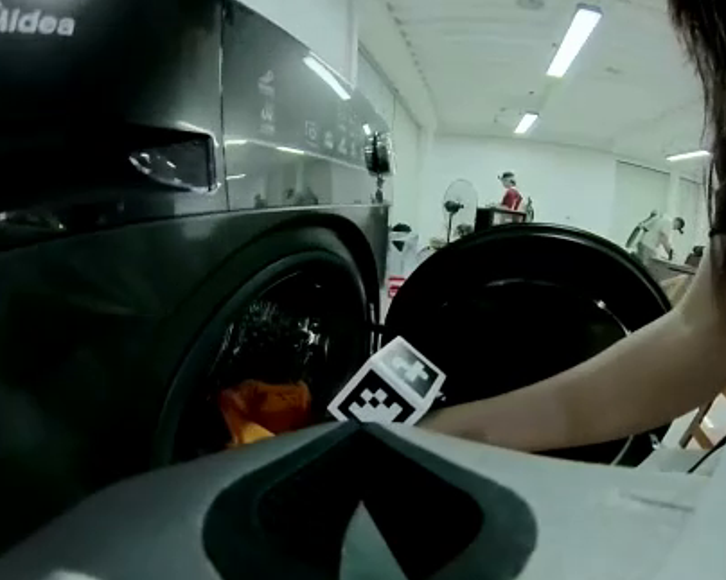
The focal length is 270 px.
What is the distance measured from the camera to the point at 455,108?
423.4 centimetres

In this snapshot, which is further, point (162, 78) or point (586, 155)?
point (586, 155)

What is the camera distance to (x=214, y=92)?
109 millimetres

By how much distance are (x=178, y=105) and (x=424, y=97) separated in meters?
4.894

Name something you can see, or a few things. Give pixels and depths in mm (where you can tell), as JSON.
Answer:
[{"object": "washing machine", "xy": [49, 239]}, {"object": "open door", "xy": [534, 320], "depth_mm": 327}, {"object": "orange cloth", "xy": [261, 406]}]

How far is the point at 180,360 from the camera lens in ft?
0.412

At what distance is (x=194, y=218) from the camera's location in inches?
4.60

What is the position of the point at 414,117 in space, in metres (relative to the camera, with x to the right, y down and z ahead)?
(0.902, -2.997, 4.218)

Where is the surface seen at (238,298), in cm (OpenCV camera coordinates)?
(-7.5, 0.5, 15.5)

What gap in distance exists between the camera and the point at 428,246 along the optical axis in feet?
17.401

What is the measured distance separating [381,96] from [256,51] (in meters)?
3.410

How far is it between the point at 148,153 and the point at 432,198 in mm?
5703

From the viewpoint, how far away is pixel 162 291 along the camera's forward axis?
0.355 feet

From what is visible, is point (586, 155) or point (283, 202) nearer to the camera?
point (283, 202)

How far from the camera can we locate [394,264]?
60.47 inches

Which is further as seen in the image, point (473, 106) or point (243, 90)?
point (473, 106)

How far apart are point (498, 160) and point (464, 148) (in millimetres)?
726

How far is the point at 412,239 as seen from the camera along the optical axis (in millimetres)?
1706
